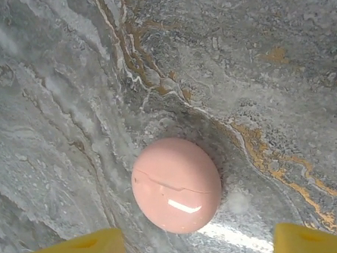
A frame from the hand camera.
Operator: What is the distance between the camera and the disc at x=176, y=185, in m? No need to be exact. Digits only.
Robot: 0.14
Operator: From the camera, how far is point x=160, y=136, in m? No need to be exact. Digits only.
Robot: 0.17
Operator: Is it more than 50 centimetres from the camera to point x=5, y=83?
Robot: No.
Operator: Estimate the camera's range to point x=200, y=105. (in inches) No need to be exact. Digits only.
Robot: 6
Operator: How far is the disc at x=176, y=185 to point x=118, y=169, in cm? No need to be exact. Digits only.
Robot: 6
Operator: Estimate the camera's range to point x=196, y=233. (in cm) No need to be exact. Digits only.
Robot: 17
